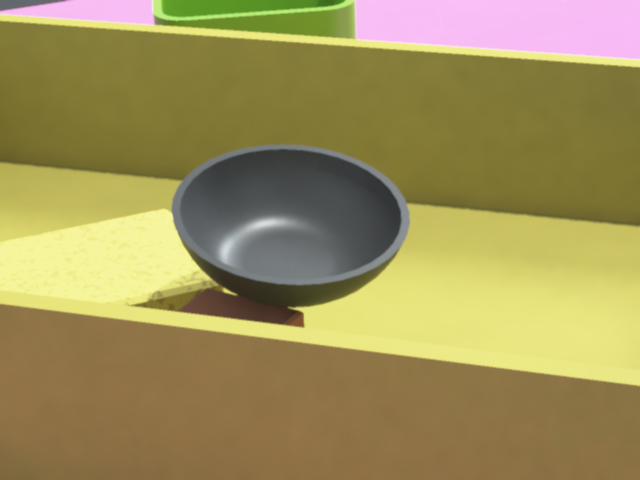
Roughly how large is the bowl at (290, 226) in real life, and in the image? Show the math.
True span ≈ 8.2 cm
Edges: (175, 226), (408, 226)
Span in the image = 408 - 175 = 233 px
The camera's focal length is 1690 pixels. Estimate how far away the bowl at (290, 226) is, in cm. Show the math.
Depth = focal length × true span / span in the image = 1690 × 8.2 / 233 = 59.5 cm
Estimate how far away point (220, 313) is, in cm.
59.2
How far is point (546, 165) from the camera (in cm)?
73.5
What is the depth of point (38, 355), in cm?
54.3
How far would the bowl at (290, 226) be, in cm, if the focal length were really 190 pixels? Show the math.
Depth = focal length × true span / span in the image = 190 × 8.2 / 233 = 6.7 cm
